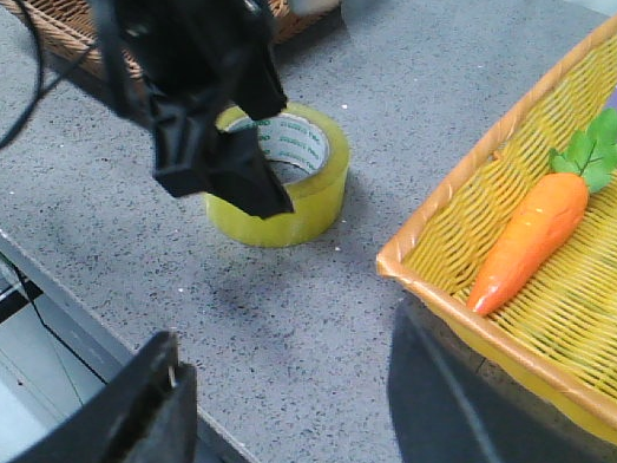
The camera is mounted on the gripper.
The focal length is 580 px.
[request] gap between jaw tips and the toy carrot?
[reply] roughly 32.1 cm
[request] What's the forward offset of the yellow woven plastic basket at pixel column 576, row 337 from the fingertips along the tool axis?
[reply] roughly 21.6 cm
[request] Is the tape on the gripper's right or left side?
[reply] right
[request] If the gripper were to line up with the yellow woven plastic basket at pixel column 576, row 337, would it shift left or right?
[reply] right
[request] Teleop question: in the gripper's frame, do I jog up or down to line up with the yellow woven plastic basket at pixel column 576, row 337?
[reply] down
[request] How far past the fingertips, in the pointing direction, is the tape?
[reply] roughly 34.5 cm
